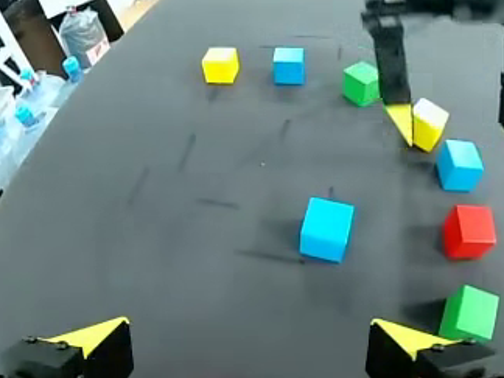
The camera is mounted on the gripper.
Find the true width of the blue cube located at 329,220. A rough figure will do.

Approx. 3cm.

